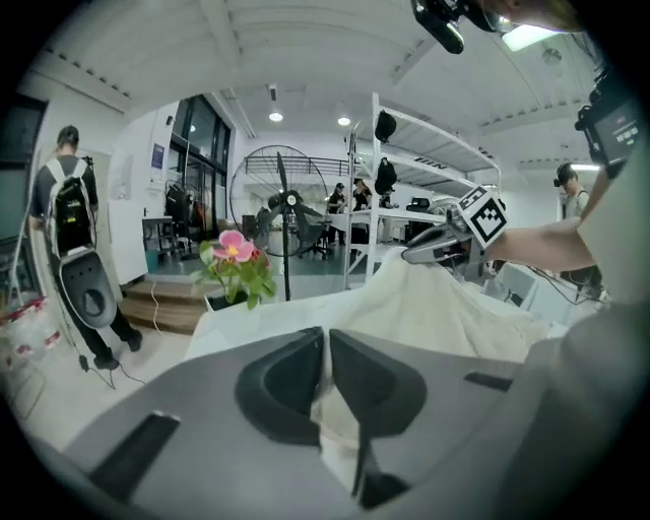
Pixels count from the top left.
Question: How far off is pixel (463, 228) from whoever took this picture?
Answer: 20.6 cm

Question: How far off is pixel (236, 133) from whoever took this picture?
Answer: 459.9 cm

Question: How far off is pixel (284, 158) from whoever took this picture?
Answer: 95.2 cm

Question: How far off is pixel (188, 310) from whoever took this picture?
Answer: 117.3 cm

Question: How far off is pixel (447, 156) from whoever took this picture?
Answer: 141.6 cm

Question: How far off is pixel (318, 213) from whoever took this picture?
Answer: 121.4 cm

